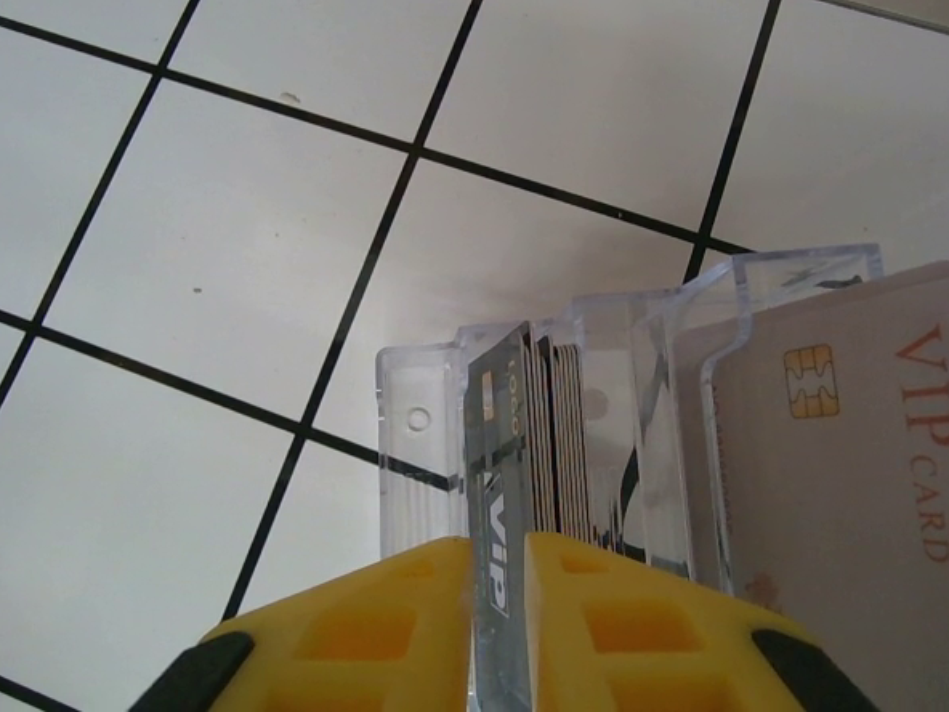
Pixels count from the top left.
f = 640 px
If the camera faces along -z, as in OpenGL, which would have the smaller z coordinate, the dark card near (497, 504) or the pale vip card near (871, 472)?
the dark card
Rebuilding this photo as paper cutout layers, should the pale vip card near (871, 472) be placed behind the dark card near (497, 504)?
no
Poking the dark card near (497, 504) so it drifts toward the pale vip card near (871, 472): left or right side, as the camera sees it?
left
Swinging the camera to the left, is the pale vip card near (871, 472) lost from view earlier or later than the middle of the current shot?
earlier
